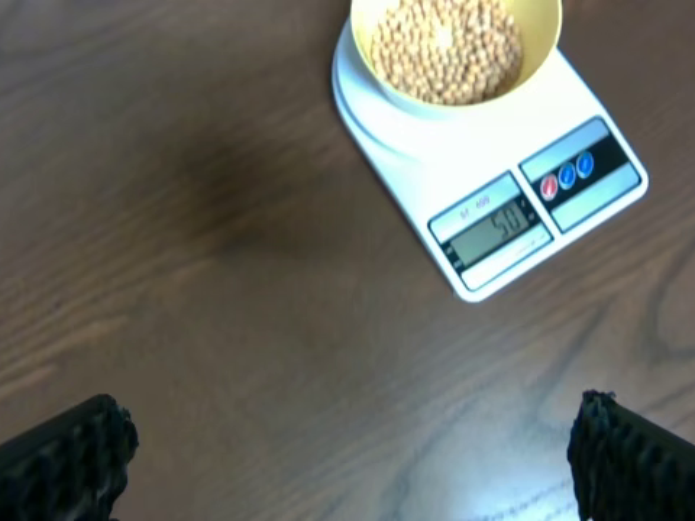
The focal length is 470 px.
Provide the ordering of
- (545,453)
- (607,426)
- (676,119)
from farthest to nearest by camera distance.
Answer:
(676,119)
(545,453)
(607,426)

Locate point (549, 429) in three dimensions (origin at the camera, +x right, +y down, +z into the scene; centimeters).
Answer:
(13.1, 10.9, 30.1)

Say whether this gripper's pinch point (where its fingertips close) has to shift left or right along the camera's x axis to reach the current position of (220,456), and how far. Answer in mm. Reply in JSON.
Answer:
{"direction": "left", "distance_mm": 84}

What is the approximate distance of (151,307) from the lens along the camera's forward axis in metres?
0.33

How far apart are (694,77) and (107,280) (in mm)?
450

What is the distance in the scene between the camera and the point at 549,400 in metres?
0.30

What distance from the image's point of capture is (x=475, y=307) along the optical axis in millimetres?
318

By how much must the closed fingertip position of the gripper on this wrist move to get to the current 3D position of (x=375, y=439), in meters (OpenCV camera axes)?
(0.018, 0.083, 0.212)

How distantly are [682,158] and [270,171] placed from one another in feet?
0.97

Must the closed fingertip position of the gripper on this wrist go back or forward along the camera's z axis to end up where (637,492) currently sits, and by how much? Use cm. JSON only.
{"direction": "back", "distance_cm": 1.7}

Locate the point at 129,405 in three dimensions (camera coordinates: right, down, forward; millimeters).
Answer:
(-148, 99, 321)

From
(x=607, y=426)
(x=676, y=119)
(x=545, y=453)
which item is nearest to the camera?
(x=607, y=426)

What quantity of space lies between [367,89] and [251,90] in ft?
0.33

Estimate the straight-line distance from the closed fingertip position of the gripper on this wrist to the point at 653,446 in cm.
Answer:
5.3

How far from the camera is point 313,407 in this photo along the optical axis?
313 mm

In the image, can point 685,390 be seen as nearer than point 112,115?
Yes

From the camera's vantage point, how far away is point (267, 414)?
0.31 meters

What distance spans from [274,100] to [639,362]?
31.4 cm

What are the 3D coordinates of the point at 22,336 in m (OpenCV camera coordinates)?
(-0.230, 0.054, 0.334)

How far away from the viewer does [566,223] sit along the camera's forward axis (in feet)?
1.01

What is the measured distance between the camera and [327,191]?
13.34 inches

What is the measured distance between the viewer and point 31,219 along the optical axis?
1.147 feet

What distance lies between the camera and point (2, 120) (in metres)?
0.37

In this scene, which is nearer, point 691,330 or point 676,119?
point 691,330

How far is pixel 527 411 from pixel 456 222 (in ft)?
0.43

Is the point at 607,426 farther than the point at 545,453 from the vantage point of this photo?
No

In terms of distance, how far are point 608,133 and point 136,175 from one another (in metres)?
0.34
